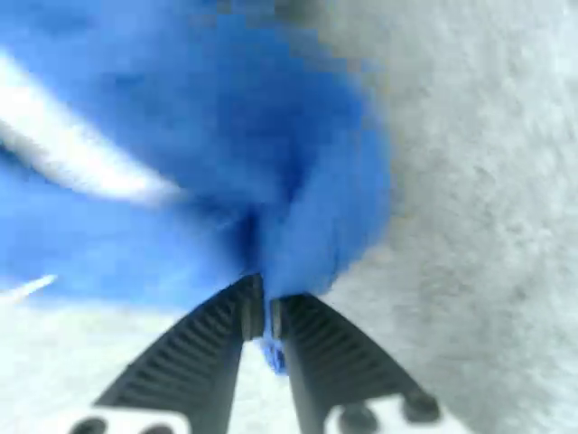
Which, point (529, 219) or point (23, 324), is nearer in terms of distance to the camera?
point (529, 219)

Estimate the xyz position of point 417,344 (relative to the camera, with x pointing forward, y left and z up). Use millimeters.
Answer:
(171, -54, -53)

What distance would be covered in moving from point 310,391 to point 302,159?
0.252ft

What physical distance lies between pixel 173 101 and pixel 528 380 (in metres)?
0.179

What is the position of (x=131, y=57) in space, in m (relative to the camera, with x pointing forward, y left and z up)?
(0.132, 0.050, 0.052)

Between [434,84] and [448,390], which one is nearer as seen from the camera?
[434,84]

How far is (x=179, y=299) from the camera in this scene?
158mm

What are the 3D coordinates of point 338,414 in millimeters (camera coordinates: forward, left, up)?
(74, -9, -36)

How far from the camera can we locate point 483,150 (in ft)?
0.474

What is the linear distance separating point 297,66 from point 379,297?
9.5 centimetres

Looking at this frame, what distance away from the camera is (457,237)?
0.509ft

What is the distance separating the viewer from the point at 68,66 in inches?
5.31

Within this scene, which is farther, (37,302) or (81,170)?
(37,302)

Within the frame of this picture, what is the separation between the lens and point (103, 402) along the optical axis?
0.261 feet

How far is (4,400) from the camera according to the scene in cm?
19.5

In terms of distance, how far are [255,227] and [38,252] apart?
8.4 centimetres

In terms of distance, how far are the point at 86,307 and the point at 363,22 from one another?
0.514 ft

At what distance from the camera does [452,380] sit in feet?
0.572

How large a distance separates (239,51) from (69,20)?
0.055m

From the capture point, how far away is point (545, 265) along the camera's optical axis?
156mm

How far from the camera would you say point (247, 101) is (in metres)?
0.135
